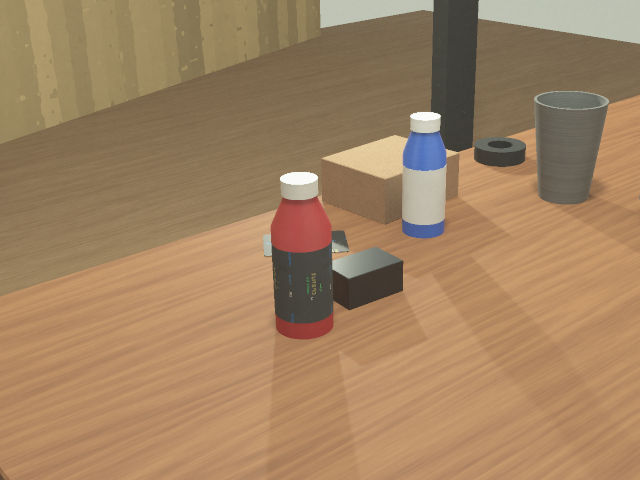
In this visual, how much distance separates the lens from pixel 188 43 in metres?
5.058

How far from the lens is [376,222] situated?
3.172 ft

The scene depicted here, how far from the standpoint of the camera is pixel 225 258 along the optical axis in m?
0.892

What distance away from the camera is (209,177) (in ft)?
11.762

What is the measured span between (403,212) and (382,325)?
0.662 feet

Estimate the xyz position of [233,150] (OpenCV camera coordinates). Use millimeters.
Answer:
(-377, -390, 3899)

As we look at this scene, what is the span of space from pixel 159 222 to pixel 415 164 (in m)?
2.363

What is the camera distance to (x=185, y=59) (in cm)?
506.3

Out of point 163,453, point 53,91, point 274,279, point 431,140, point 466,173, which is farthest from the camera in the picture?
point 53,91

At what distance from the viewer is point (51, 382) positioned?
27.21 inches

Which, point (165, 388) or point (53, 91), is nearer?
point (165, 388)

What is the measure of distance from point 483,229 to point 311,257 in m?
0.292

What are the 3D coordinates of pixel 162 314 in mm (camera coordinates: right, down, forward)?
(-139, 66, 788)

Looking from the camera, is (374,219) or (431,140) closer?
(431,140)

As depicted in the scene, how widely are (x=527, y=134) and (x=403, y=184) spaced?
0.392 m

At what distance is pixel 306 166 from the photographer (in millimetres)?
3676

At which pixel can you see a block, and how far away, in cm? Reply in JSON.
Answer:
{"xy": [366, 277], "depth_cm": 78.4}

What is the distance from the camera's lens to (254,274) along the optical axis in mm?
857
